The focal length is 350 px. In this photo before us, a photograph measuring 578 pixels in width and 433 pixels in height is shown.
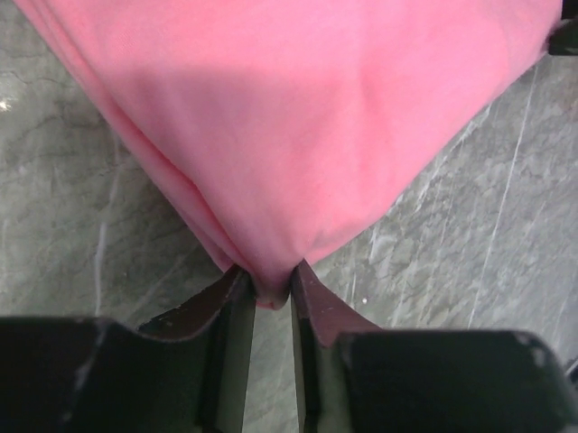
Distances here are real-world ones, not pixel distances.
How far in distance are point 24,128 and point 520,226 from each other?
14.33 inches

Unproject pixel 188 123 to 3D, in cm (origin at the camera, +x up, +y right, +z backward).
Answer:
(3.2, -3.3, -11.6)

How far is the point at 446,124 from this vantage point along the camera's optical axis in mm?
164

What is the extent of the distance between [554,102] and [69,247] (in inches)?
15.18

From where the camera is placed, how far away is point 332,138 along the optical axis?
0.140 meters

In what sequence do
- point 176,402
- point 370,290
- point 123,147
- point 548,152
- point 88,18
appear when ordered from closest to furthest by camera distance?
point 176,402 → point 88,18 → point 123,147 → point 370,290 → point 548,152

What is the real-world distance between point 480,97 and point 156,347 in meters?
0.188

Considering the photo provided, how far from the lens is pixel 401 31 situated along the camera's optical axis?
152mm

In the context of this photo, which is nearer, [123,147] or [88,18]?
[88,18]

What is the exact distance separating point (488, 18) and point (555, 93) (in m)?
0.201

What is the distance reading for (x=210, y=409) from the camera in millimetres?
67

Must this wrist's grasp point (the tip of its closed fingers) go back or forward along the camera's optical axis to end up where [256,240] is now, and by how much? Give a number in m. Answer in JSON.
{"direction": "back", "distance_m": 0.020}

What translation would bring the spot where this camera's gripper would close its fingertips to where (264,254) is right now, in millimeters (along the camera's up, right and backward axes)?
(4, -3, 17)

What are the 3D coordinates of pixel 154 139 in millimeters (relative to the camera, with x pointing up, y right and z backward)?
(26, -44, -117)

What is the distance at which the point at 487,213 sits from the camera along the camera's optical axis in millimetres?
281

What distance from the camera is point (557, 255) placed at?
1.261 ft

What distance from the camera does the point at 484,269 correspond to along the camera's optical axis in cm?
29.6

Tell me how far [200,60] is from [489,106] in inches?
8.89

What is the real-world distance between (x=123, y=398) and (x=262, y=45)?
4.78 inches

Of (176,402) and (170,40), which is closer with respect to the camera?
(176,402)

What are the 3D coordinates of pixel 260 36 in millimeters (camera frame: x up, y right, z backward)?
(65, -10, -125)

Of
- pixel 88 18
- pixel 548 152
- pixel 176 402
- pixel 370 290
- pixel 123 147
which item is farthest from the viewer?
pixel 548 152

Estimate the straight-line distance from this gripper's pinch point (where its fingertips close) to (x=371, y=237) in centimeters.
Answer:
8.2

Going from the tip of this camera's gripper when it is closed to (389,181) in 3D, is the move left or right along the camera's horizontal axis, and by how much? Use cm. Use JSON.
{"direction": "right", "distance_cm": 5.0}

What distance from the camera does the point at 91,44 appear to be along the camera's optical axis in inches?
4.19

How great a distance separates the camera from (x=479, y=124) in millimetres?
252

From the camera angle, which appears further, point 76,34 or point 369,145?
point 369,145
